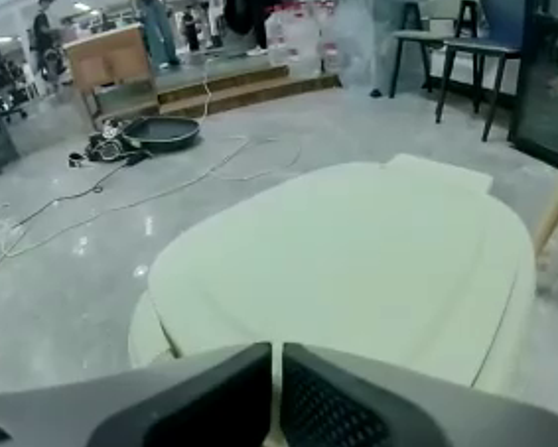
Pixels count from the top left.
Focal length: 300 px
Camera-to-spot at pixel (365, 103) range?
183 cm.
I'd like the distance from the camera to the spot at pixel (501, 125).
131 cm.
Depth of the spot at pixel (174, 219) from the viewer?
100 cm.
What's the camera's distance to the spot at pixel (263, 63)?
245 cm.
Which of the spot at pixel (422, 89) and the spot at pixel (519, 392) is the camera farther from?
The spot at pixel (422, 89).
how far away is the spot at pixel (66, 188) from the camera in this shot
139 cm.
